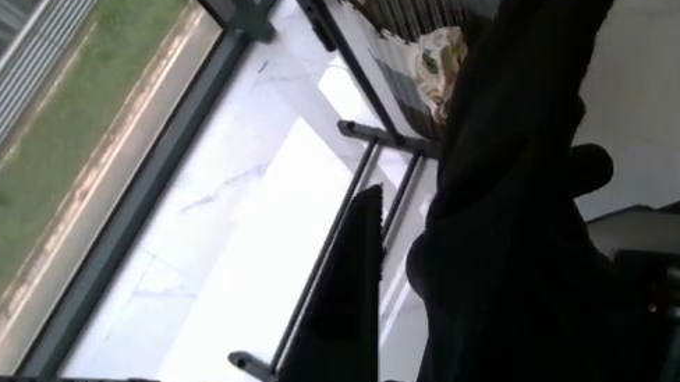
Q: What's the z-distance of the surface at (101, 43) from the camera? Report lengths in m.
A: 1.34
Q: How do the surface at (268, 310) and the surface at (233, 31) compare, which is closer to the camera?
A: surface at (268, 310)
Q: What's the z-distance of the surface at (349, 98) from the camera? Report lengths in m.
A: 1.44
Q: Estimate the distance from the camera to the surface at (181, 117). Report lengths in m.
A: 1.58
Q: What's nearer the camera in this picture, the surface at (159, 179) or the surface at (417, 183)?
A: surface at (417, 183)
